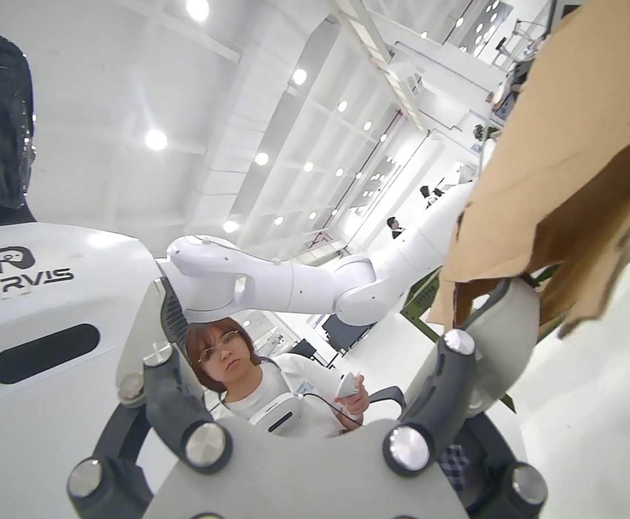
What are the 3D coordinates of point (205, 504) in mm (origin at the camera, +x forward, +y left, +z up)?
(49, 21, -47)

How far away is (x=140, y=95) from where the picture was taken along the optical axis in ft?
10.59

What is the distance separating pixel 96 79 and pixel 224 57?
1.58 m

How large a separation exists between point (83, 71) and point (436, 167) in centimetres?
618.8

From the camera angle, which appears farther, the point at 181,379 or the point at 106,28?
the point at 106,28

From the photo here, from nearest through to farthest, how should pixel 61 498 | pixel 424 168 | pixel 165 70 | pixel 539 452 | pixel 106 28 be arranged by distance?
1. pixel 61 498
2. pixel 539 452
3. pixel 106 28
4. pixel 165 70
5. pixel 424 168

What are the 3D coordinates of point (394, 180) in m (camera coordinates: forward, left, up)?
(6.455, -1.929, 1.909)

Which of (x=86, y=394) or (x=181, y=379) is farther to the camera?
(x=86, y=394)

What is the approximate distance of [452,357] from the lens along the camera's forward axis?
7.5 centimetres

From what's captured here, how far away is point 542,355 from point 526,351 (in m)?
0.48

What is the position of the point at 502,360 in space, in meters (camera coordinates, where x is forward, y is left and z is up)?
(0.079, -0.058, -0.032)

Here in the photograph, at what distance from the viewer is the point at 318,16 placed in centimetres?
378.5

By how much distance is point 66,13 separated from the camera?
2.30m

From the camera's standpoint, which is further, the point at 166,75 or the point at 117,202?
the point at 117,202

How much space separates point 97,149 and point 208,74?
5.673ft

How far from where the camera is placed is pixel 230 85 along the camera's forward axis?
3.85m

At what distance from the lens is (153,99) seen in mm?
3352

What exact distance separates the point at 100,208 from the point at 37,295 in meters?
4.48

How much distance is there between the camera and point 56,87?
263.7 centimetres

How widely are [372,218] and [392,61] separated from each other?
3.25 meters

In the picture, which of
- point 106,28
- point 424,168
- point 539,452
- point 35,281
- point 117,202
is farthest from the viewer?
point 424,168

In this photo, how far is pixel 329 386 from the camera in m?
0.80

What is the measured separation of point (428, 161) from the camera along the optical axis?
19.937ft
